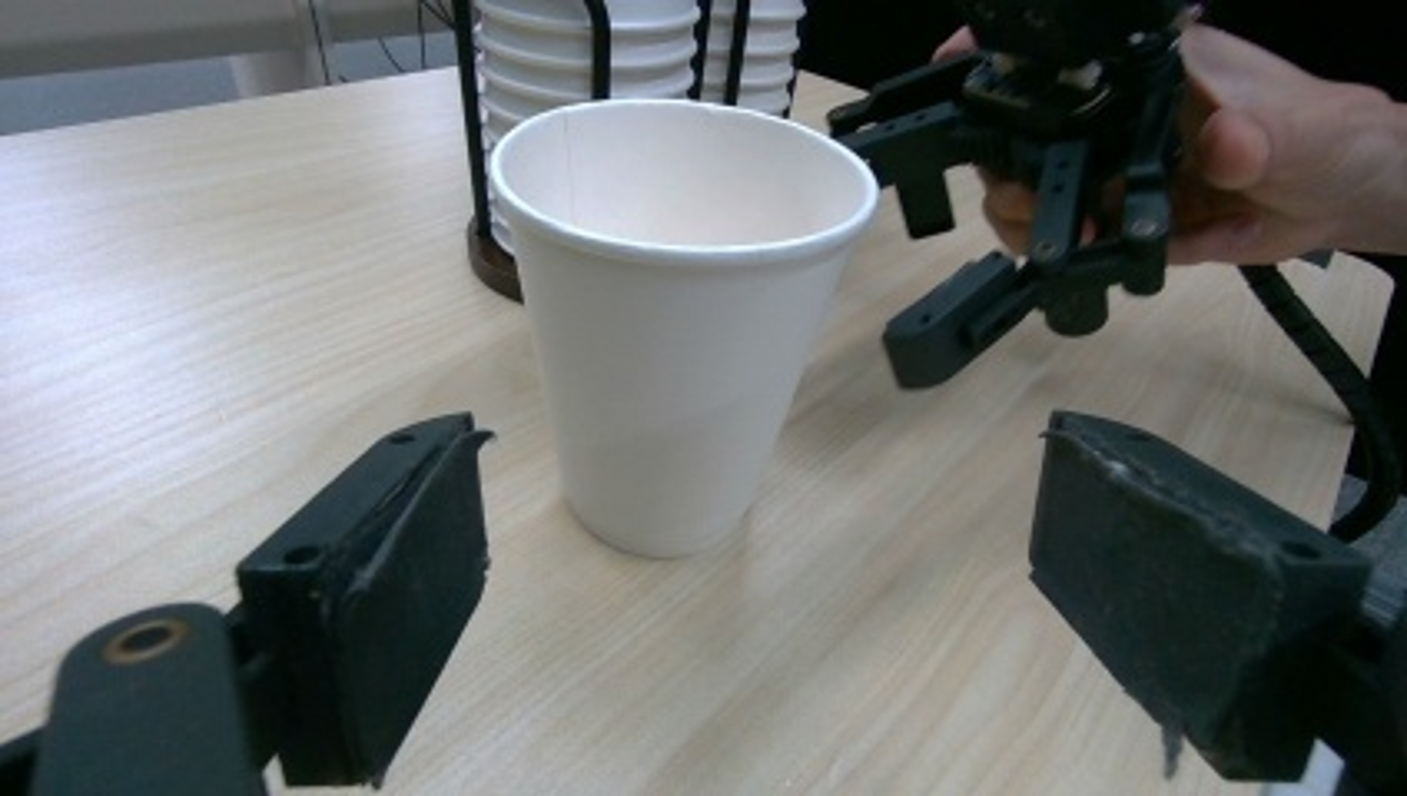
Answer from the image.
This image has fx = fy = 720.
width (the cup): 7.2 cm
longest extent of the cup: 11.1 cm
